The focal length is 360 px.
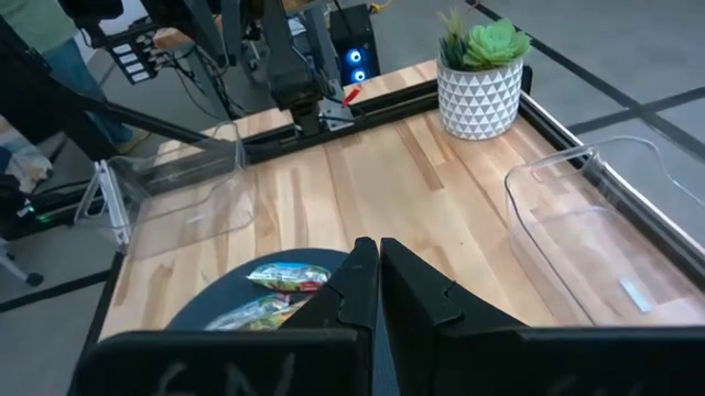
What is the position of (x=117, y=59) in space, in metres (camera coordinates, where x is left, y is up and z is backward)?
(1.016, 0.592, -1.549)

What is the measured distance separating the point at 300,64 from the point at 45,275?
2051 millimetres

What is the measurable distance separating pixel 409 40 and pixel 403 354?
305.6cm

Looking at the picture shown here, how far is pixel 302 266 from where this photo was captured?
18.94 inches

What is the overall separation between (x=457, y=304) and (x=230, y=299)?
1.575ft

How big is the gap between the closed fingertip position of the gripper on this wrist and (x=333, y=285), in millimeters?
38

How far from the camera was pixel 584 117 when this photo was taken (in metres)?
1.81

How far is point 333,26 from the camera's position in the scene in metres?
2.08

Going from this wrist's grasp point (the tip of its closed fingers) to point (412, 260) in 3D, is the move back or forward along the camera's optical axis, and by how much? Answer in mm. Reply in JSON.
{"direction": "back", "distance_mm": 20}

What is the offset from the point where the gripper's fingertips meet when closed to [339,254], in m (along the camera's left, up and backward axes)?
(0.025, -0.064, -0.396)

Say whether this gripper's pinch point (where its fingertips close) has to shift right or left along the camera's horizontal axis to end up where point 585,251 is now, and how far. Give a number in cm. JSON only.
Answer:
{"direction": "right", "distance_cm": 27.4}

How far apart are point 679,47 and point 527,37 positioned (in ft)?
7.44

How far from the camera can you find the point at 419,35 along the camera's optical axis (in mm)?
2838

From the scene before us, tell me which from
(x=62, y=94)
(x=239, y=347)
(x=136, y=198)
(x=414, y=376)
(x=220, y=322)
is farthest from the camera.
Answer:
(x=136, y=198)

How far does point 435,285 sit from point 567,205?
19.38 inches

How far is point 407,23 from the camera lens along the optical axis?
3.06 meters

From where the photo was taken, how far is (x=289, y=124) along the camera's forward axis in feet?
2.46

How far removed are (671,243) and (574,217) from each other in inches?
3.89

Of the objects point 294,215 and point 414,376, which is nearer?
point 414,376

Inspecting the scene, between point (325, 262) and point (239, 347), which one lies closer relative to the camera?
point (239, 347)

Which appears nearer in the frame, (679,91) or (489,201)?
(489,201)

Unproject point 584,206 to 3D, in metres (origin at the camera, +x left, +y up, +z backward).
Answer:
(-0.312, -0.014, -0.475)

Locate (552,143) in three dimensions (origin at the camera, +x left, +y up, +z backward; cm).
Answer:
(-31.9, 8.2, -56.3)

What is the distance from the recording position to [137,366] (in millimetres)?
34

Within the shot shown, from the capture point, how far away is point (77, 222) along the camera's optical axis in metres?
0.56

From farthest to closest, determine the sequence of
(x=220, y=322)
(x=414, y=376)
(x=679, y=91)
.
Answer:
(x=679, y=91)
(x=220, y=322)
(x=414, y=376)

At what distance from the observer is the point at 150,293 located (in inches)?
21.14
